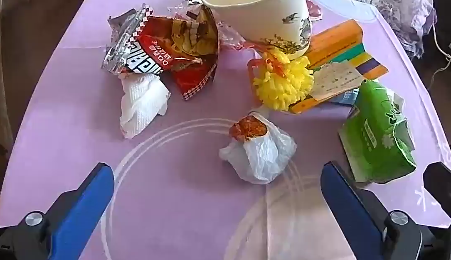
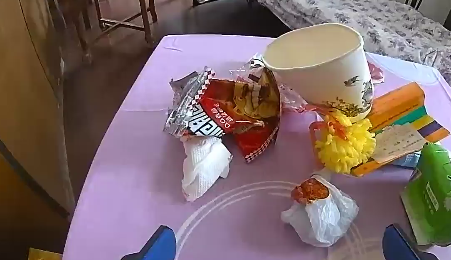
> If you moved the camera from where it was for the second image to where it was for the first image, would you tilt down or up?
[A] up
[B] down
[B] down
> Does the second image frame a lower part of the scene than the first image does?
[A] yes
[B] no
[B] no
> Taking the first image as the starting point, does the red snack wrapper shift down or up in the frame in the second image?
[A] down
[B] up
[A] down
